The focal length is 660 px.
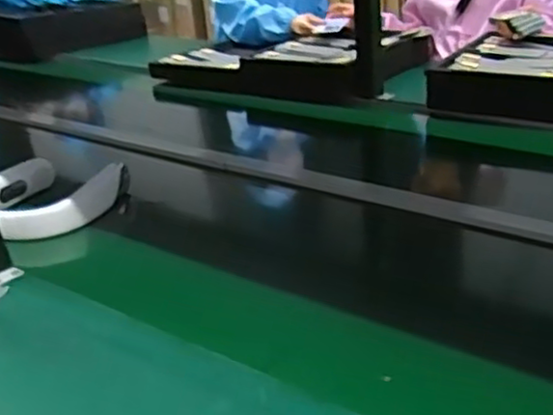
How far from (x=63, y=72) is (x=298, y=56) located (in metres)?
1.062

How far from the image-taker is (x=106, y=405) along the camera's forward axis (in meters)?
0.614

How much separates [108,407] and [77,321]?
0.168 meters

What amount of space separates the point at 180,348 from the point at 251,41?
1.442 metres

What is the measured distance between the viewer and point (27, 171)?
1.122 m

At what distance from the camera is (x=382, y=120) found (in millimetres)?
1500

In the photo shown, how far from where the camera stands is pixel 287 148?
2368 mm

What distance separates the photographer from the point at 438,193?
78.31 inches

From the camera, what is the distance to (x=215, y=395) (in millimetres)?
608

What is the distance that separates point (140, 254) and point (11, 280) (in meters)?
0.217

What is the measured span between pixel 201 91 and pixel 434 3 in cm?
71.0

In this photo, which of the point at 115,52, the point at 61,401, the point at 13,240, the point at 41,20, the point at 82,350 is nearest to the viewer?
the point at 61,401

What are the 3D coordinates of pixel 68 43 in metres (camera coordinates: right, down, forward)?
(-0.673, -0.532, 2.320)

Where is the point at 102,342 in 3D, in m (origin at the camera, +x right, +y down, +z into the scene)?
(-0.180, 0.143, 0.717)

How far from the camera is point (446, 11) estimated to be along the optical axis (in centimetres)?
185.8

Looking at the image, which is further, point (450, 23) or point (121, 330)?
point (450, 23)

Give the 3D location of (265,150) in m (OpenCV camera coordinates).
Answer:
(-0.029, -0.200, 2.392)

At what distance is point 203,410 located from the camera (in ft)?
1.937

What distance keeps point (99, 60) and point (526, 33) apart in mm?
1503

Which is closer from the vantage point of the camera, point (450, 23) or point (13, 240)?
point (13, 240)

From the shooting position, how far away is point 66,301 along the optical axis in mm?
798

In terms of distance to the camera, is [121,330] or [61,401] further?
[121,330]

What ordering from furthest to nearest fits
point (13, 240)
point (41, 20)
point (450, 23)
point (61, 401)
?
point (41, 20) > point (450, 23) > point (13, 240) > point (61, 401)
